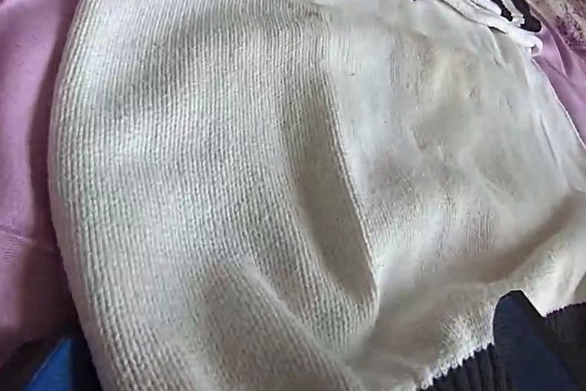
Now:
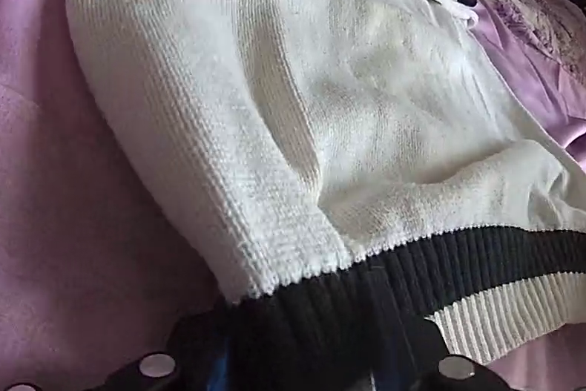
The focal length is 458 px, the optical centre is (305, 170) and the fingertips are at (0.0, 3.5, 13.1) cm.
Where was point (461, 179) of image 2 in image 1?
[532, 268]
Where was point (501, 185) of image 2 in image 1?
[572, 266]
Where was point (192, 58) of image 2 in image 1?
[224, 152]
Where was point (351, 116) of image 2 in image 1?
[416, 215]
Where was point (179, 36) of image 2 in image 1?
[209, 122]
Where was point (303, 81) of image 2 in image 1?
[361, 169]
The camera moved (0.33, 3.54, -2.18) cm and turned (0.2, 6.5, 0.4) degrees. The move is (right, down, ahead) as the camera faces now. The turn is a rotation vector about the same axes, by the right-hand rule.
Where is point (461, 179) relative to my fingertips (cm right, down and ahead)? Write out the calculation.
Same point in image 1: (532, 268)
Lens distortion: too large to triangulate
Estimated depth ~ 19.2 cm
Right of the camera ~ 6.8 cm
Down from the camera ~ 0.4 cm
Offset = (right, down, depth) - fingertips = (6.8, 0.4, 19.2) - (0.0, 3.5, 13.1) = (6.8, -3.1, 6.1) cm
Between the fingers? no
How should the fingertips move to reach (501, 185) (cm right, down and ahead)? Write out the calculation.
Same point in image 1: (572, 266)
Lens distortion: too large to triangulate
Estimated depth ~ 20.8 cm
Right of the camera ~ 9.5 cm
Down from the camera ~ 0.7 cm
Offset = (right, down, depth) - fingertips = (9.5, 0.7, 20.8) - (0.0, 3.5, 13.1) = (9.5, -2.8, 7.7) cm
Between the fingers? no
